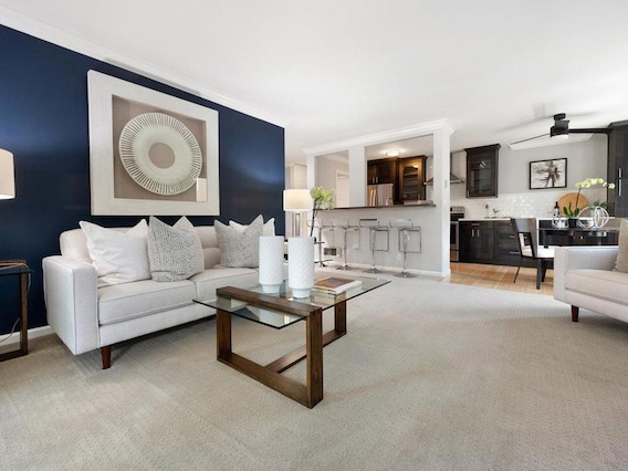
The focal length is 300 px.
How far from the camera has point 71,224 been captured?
250 cm

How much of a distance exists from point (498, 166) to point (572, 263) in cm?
438

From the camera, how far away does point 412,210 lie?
5146 mm

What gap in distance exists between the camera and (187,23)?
2351 mm

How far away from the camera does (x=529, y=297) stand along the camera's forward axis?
340 centimetres

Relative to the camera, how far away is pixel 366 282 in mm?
2107

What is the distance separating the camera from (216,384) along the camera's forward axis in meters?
1.59

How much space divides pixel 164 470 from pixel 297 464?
468 millimetres

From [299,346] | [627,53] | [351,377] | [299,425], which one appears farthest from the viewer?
[627,53]

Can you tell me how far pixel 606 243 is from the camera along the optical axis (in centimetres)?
360

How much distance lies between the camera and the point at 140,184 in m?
2.90

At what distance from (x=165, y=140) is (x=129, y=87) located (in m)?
0.54

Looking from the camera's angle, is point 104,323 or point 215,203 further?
point 215,203

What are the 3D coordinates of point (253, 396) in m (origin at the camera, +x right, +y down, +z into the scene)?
(-0.30, 0.80, 1.48)

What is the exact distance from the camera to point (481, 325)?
2508 mm

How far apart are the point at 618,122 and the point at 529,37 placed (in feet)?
12.3

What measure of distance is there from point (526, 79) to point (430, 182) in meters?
3.42

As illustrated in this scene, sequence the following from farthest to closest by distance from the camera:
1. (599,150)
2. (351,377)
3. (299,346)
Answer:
(599,150) → (299,346) → (351,377)

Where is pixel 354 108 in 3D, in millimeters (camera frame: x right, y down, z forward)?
(564, -1785, 4213)

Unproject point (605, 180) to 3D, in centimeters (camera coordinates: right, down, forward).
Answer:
(503, -95, 527)

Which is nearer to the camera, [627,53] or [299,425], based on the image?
[299,425]

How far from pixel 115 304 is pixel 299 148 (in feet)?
17.2

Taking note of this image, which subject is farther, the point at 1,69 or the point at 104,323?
the point at 1,69
